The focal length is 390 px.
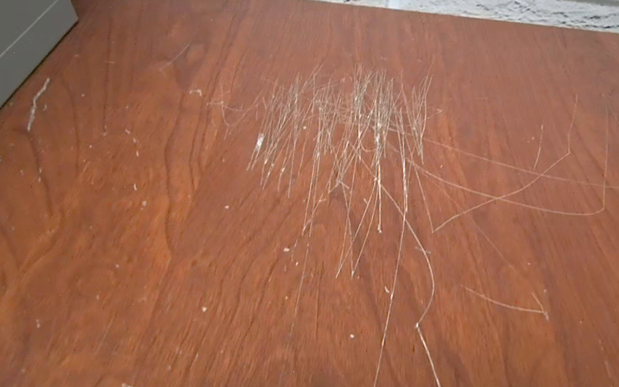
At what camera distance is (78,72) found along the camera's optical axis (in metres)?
0.312

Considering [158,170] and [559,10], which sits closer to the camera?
[158,170]

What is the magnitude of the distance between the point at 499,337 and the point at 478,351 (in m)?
0.013

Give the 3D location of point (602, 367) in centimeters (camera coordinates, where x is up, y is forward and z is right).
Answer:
(-7.6, 15.9, 13.7)

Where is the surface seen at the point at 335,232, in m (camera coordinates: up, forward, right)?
(-0.020, 0.214, 0.015)

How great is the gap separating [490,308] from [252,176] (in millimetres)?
150

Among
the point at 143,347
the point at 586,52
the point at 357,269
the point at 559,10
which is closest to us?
the point at 143,347

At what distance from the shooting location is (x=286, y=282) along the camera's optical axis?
0.636 ft

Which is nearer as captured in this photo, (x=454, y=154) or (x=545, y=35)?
(x=454, y=154)

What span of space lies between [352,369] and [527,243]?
12.3 cm

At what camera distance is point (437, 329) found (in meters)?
0.174

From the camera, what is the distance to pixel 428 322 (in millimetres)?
177

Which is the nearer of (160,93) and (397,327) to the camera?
(397,327)

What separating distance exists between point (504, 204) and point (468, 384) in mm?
113

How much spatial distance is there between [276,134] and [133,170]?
3.37 inches

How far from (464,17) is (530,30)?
0.073 m

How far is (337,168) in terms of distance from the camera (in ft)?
0.813

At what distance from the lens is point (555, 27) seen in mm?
383

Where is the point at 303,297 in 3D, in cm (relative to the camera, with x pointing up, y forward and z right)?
(-4.8, 18.8, -0.3)

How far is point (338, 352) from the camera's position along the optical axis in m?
0.169

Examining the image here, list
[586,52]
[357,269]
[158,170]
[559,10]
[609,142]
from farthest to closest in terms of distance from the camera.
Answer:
[559,10]
[586,52]
[609,142]
[158,170]
[357,269]

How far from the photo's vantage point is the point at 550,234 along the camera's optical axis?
0.693 feet

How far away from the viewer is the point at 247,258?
20.4 cm
